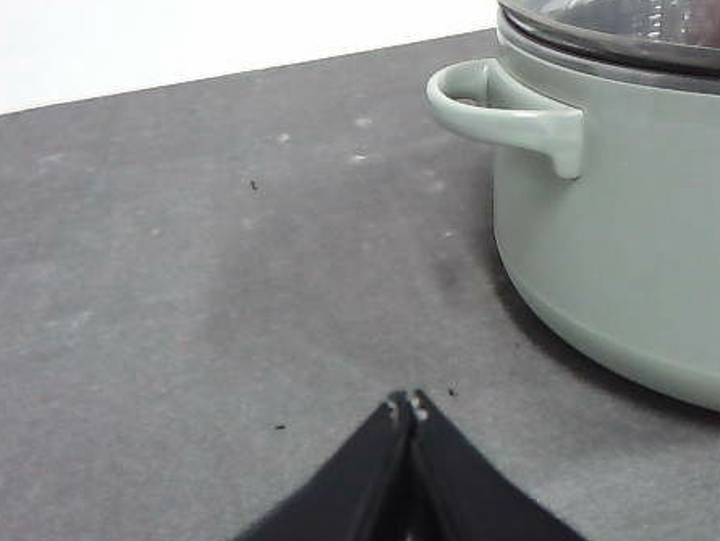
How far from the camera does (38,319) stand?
0.408 metres

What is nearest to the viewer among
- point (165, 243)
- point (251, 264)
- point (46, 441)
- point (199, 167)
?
point (46, 441)

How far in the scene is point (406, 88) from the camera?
0.646 m

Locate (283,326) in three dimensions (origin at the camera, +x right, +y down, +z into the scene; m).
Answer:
(-0.038, 0.028, 0.372)

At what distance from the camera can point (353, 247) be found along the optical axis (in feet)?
1.403

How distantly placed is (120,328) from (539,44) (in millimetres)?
256

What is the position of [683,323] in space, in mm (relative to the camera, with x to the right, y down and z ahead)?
(109, 18, 242)

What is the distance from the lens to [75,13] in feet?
2.298

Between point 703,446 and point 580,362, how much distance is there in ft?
0.208

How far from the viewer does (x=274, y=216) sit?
47.4 cm

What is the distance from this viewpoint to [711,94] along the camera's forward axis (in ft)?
0.669

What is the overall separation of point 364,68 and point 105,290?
14.92 inches

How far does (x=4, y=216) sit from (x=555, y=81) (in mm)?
422

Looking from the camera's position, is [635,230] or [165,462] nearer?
[635,230]

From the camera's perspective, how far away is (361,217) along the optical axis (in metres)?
0.455

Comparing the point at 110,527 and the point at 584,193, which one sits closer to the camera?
the point at 584,193

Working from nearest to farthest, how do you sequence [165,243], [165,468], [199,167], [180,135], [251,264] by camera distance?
[165,468]
[251,264]
[165,243]
[199,167]
[180,135]

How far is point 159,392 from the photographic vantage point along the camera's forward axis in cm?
34.2

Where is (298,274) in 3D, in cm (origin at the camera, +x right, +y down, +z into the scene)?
(-3.4, 0.2, 41.0)

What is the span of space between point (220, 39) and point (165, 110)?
11.1cm

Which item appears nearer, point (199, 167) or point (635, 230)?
point (635, 230)

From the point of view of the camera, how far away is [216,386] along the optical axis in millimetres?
339

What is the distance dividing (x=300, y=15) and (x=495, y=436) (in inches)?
22.64
